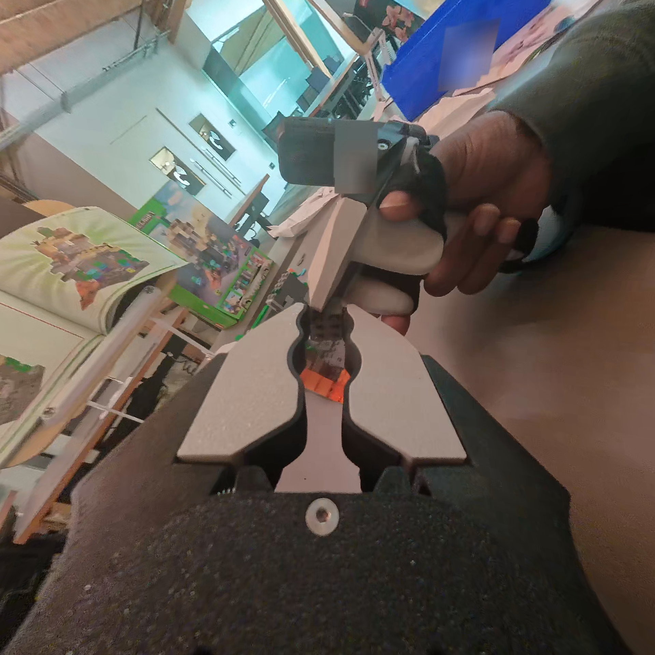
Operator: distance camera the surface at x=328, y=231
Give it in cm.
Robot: 13.0 centimeters.
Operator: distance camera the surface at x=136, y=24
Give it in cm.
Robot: 410.5 centimeters.
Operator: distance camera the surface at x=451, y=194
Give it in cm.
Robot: 16.0 centimeters.
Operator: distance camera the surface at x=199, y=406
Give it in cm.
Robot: 7.4 centimeters.
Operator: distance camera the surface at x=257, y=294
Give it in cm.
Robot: 62.5 centimeters.
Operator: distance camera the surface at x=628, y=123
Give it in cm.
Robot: 15.0 centimeters.
